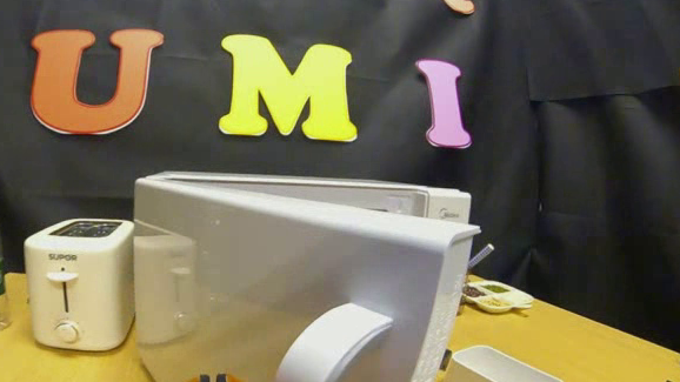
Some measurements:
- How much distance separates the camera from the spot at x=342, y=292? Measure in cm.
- 14.1cm
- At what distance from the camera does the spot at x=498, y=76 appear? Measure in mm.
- 1132mm
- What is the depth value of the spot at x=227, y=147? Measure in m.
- 0.797m
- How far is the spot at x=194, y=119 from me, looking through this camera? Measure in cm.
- 76.4cm
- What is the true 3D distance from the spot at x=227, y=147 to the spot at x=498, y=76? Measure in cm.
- 91.7cm
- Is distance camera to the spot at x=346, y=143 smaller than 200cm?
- yes
